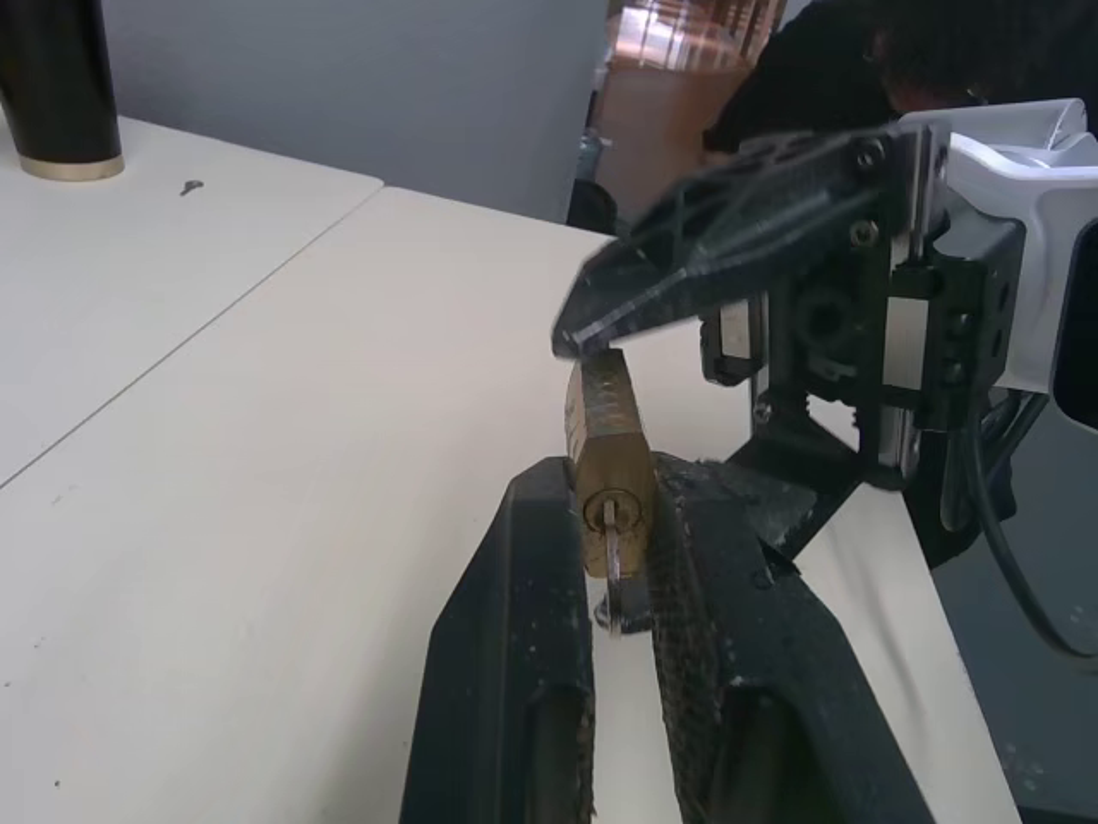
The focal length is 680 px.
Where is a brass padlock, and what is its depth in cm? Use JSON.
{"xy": [604, 450], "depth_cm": 9.0}
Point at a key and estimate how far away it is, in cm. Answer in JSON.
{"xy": [613, 574], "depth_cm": 9.2}
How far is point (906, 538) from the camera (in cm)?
33.0
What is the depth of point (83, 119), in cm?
50.0
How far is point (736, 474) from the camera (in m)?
0.15
